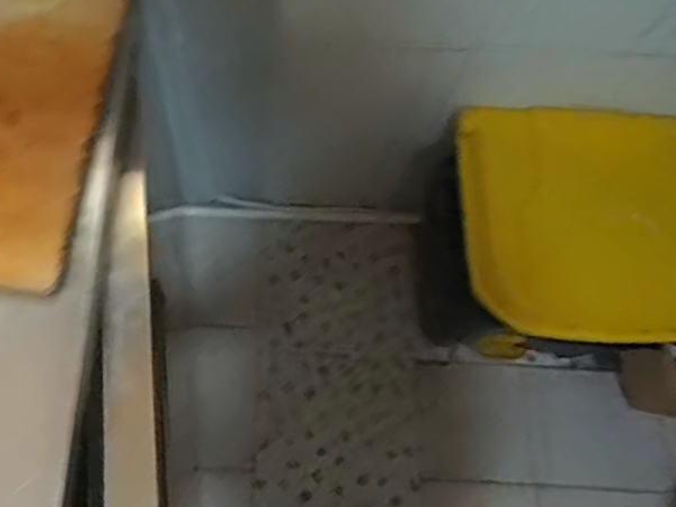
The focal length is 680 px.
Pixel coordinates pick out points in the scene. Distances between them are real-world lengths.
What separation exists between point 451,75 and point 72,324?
664mm

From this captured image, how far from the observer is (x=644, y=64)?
38.17 inches

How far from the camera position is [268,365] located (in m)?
1.312

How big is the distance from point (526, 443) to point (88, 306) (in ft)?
3.275

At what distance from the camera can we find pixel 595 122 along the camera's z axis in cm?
101.8

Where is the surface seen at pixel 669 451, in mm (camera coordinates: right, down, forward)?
(563, 328, 1339)

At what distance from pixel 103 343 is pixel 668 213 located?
2.626ft

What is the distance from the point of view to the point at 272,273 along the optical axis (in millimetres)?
1340

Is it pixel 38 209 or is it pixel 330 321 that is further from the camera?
pixel 330 321

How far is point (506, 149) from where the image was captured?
3.250 ft

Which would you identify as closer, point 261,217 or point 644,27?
point 644,27

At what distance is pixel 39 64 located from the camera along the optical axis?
0.563 m

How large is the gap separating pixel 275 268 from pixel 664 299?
2.154ft

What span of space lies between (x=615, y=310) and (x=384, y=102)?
43.9cm

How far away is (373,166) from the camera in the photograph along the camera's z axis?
1.265m

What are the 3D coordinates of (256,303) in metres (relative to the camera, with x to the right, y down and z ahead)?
(-0.162, 0.090, 1.321)

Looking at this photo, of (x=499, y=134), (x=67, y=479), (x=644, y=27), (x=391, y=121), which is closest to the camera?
(x=67, y=479)

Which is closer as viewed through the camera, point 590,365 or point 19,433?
point 19,433

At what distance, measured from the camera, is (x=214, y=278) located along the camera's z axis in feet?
4.691

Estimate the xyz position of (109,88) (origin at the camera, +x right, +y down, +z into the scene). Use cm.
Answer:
(-21.0, -15.1, 58.5)

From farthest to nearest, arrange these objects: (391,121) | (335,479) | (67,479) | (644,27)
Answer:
(335,479)
(391,121)
(644,27)
(67,479)

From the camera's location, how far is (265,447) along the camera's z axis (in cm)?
127.5

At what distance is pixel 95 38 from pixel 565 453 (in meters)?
1.122
